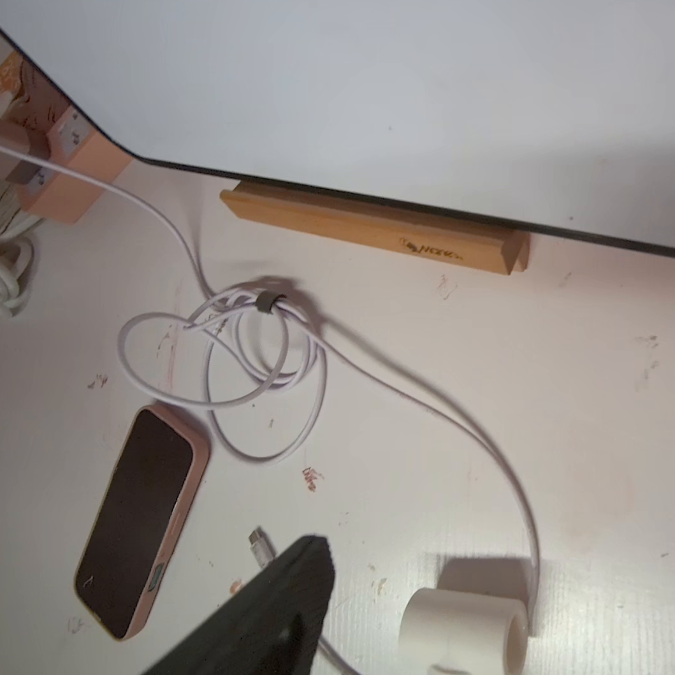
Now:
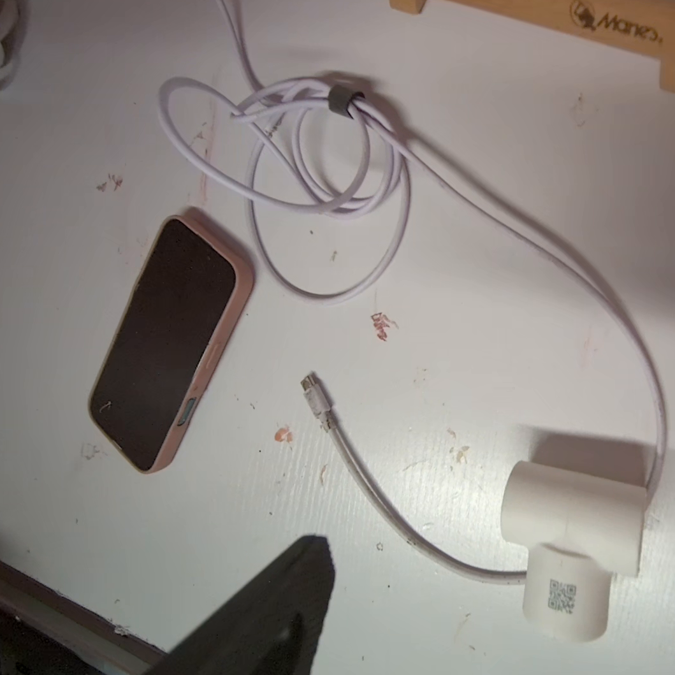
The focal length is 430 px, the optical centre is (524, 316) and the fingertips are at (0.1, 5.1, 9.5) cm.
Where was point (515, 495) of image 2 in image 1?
[410, 623]
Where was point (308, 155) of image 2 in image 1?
[247, 344]
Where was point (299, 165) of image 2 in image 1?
[240, 354]
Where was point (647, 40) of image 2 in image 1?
[453, 258]
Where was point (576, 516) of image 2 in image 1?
[456, 636]
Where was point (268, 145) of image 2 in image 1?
[216, 343]
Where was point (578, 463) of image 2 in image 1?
[471, 583]
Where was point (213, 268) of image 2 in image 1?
[175, 447]
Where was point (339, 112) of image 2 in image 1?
[265, 312]
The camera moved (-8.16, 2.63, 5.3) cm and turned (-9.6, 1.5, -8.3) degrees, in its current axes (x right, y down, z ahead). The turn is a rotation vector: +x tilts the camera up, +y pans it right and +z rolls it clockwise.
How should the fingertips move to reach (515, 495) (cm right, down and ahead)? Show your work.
In image 1: (410, 623)
Lens distortion: small
With the camera's turn undone = (410, 623) rotated by (9.6, -1.5, 8.3) degrees = (374, 509)
Parallax in x = 374 - 515 = -141 px
Pixels from centre = 374 - 524 = -150 px
Depth = (focal length * move right - pixels from centre * move ahead) / parallax = (430 * (-8.16) - (-150) * 5.3) / (-141) = (-3508.8 - (-795)) / (-141) = -2713.8 / (-141) = 19.2 cm
Right of the camera ~ -0.4 cm
Down from the camera ~ 7.5 cm
From the fingertips = (right, down, depth) - fingertips = (-0.4, 7.5, 19.2) - (0.1, 5.1, 9.5) = (-0.5, 2.4, 9.7) cm
Would the fingertips close on that exact spot? no
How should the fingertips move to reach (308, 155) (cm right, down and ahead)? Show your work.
In image 1: (247, 344)
Lens distortion: small
With the camera's turn undone = (247, 344) rotated by (9.6, -1.5, 8.3) degrees = (232, 229)
Parallax in x = 232 - 308 = -76 px
Pixels from centre = 232 - 524 = -292 px
Depth = (focal length * move right - pixels from centre * move ahead) / parallax = (430 * (-8.16) - (-292) * 5.3) / (-76) = (-3508.8 - (-1547.6)) / (-76) = -1961.2 / (-76) = 25.8 cm
Right of the camera ~ -13.0 cm
Down from the camera ~ -9.0 cm
From the fingertips = (right, down, depth) - fingertips = (-13.0, -9.0, 25.8) - (0.1, 5.1, 9.5) = (-13.1, -14.1, 16.3) cm
Would the fingertips close on that exact spot? no
